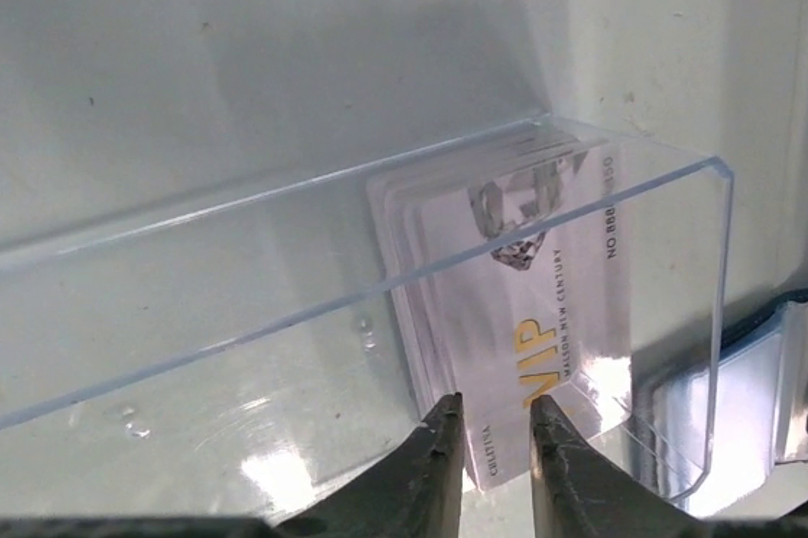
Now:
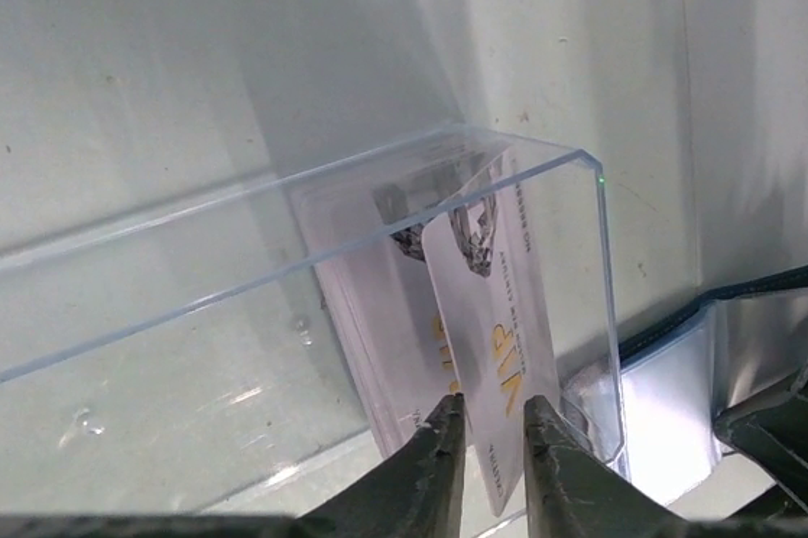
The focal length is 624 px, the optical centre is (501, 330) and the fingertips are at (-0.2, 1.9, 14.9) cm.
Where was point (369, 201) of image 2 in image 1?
[461, 198]
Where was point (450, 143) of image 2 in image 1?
[542, 136]
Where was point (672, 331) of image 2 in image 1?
[749, 334]
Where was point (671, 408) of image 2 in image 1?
[738, 410]
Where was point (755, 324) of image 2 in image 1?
out of view
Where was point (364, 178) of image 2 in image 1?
[452, 170]
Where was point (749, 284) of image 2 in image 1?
out of view
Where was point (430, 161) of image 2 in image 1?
[524, 155]
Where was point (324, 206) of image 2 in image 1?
[406, 200]
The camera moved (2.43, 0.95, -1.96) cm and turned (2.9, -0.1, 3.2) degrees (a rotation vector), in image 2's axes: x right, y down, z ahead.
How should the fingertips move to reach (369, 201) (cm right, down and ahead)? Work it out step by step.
In image 1: (461, 198)
Lens distortion: small
Without the rotation = (461, 198) rotated by (-2.9, 0.1, -3.2) degrees = (456, 233)
Parallax in x = 456 - 369 = 87 px
Pixels from centre = 456 - 501 = -45 px
Depth = (focal length * move right - pixels from centre * move ahead) / parallax = (624 * 2.43 - (-45) * (-1.96)) / 87 = (1516.32 - 88.2) / 87 = 1428.12 / 87 = 16.4 cm
Right of the camera = (x - centre x) * depth / focal length = (369 - 501) * 16.4 / 624 = -3.5 cm
Down from the camera = (y - centre y) * depth / focal length = (201 - 330) * 16.4 / 624 = -3.4 cm
Offset = (right, down, depth) - fingertips = (-3.5, -3.4, 16.4) - (-0.2, 1.9, 14.9) = (-3.3, -5.3, 1.5) cm
Between the fingers? no
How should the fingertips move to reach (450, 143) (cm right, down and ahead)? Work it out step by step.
In image 1: (542, 136)
Lens distortion: small
Without the rotation = (542, 136) rotated by (-2.9, 0.1, -3.2) degrees = (533, 168)
Parallax in x = 533 - 450 = 83 px
Pixels from centre = 533 - 501 = 32 px
Depth = (focal length * move right - pixels from centre * move ahead) / parallax = (624 * 2.43 - 32 * (-1.96)) / 83 = (1516.32 - (-62.72)) / 83 = 1579.04 / 83 = 19.0 cm
Right of the camera = (x - centre x) * depth / focal length = (450 - 501) * 19.0 / 624 = -1.6 cm
Down from the camera = (y - centre y) * depth / focal length = (143 - 330) * 19.0 / 624 = -5.7 cm
Offset = (right, down, depth) - fingertips = (-1.6, -5.7, 19.0) - (-0.2, 1.9, 14.9) = (-1.4, -7.6, 4.1) cm
Between the fingers? no
